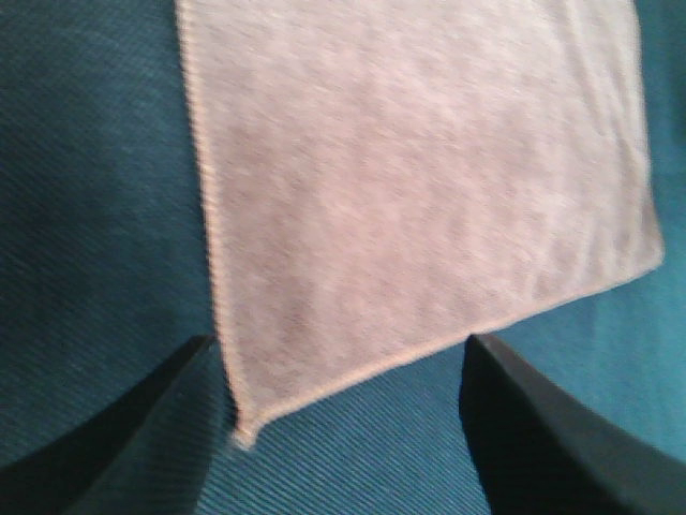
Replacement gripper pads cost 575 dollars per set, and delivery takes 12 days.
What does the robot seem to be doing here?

It seems to be getting ready to grasp or fold a piece of cloth.

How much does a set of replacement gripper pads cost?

A set of replacement gripper pads costs 575 dollars.

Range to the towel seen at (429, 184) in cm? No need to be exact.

About 22 centimetres from the camera.

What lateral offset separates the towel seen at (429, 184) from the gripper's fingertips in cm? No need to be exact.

Roughly 4 centimetres right for the towel seen at (429, 184).

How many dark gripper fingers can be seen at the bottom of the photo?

Two

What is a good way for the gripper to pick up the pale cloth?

Pinch it gently by an edge or corner

